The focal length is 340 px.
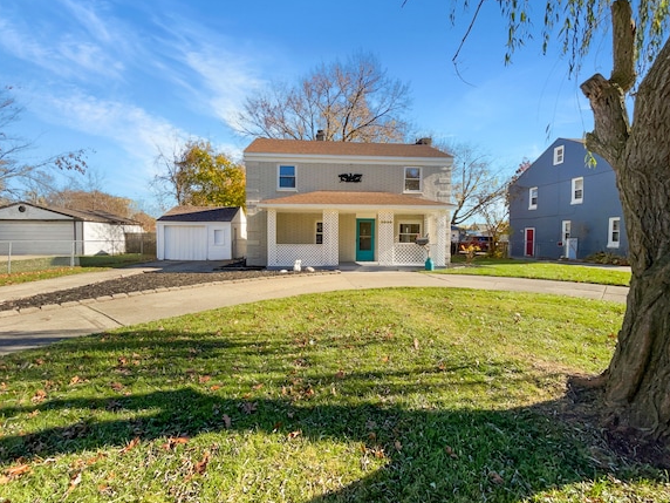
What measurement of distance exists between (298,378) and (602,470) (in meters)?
2.54

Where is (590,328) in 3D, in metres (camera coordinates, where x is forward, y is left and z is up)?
(5.48, -4.09, -1.23)

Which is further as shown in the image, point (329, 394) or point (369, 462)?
point (329, 394)

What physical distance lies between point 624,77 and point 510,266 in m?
12.4

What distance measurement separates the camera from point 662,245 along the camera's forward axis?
8.79ft

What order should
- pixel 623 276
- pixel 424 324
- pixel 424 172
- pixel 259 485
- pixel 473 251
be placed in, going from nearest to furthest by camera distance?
1. pixel 259 485
2. pixel 424 324
3. pixel 623 276
4. pixel 424 172
5. pixel 473 251

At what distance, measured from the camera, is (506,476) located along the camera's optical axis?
2228 millimetres

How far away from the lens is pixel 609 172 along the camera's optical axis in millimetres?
17899

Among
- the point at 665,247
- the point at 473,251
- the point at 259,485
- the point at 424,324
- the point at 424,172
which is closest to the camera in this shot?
the point at 259,485

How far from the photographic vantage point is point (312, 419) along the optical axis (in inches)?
113

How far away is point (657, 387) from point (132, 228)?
1232 inches

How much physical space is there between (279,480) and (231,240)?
56.8 ft

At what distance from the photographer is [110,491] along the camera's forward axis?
2060 millimetres

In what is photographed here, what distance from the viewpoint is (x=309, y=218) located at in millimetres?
16613

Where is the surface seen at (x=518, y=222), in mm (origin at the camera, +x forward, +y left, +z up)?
(25929, -13945, 2257)

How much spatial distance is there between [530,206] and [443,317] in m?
22.4

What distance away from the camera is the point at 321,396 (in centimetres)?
323

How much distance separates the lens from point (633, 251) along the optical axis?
2926 millimetres

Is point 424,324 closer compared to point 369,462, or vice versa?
point 369,462

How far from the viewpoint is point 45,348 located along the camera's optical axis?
4.40 m

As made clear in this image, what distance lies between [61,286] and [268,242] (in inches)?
271

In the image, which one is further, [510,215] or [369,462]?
[510,215]

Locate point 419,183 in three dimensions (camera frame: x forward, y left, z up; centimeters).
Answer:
(1637, -409, 330)
